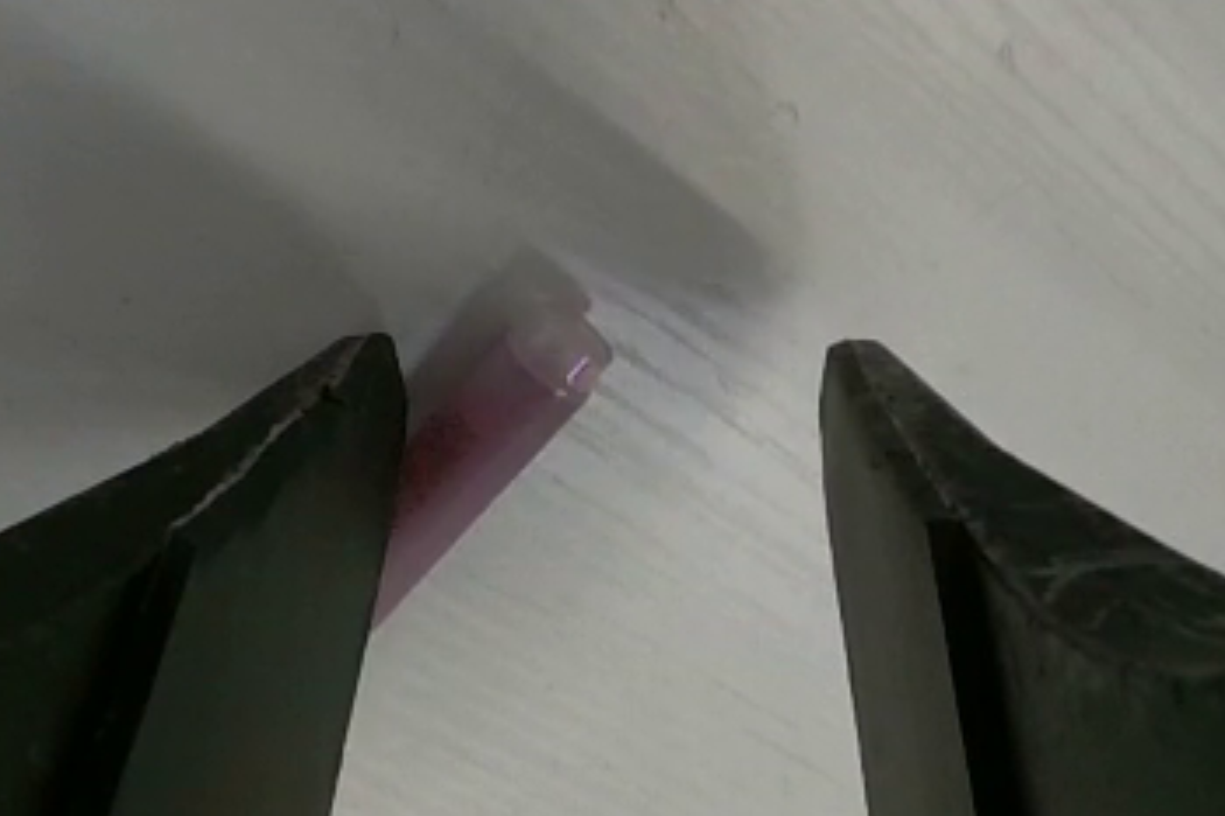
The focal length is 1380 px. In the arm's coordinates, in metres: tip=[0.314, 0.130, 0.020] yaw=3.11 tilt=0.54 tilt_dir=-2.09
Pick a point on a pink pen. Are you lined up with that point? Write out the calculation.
Pink pen: pixel (491, 404)
Where the gripper would land: (599, 359)
Offset right in the image: about -0.012 m
Offset up in the image: about -0.003 m
Image right, in the arm's axes = (cos(yaw), sin(yaw)) = (cos(3.11), sin(3.11)) = (-1.000, 0.032)
Image up, in the arm's axes = (-sin(yaw), cos(yaw)) = (-0.032, -1.000)
Move = offset right * image right + offset up * image up = -0.012 * (-1.000, 0.032) + (-0.003) * (-0.032, -1.000) = (0.012, 0.003) m
New position = tip + move = (0.314, 0.130) + (0.012, 0.003) = (0.326, 0.133) m
Distance to move = sqrt(0.012^2 + 0.003^2) = 0.012 m
Lined up (within 0.02 m)? 0.012 < 0.02, so yes
